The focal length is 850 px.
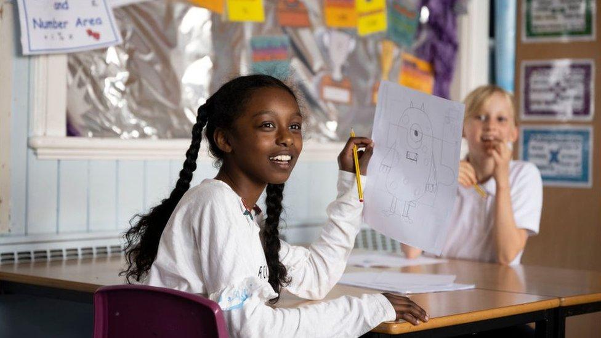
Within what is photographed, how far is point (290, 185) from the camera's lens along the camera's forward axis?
300 cm

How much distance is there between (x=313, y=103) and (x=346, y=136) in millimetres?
256

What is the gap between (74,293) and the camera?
6.35 ft

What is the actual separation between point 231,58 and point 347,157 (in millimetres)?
1101

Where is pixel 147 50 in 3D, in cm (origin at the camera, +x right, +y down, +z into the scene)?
(-47, -36, 259)

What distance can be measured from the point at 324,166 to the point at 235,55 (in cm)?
57

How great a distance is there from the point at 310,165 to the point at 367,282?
1157 mm

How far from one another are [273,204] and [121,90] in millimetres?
944

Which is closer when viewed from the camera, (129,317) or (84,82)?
(129,317)

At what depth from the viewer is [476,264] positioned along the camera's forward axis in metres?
2.42

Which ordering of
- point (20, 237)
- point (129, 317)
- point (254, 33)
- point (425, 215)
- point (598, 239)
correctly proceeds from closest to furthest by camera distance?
1. point (129, 317)
2. point (425, 215)
3. point (20, 237)
4. point (254, 33)
5. point (598, 239)

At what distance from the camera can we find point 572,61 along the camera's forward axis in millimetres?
3834

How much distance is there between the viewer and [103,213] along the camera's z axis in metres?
2.46

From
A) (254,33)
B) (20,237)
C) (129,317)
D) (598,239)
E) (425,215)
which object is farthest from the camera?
(598,239)

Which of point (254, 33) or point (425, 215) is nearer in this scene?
point (425, 215)

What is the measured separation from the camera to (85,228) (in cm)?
241

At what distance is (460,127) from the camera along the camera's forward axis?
6.04 ft

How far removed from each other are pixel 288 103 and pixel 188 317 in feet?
1.56

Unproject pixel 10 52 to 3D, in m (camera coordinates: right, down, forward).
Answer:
(-0.76, -0.31, 2.23)

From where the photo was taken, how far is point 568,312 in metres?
1.86

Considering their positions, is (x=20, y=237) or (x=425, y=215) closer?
(x=425, y=215)

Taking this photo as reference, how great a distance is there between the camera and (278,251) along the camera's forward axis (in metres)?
1.75

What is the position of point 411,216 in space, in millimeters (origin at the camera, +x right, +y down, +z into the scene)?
(241, 103, 1838)
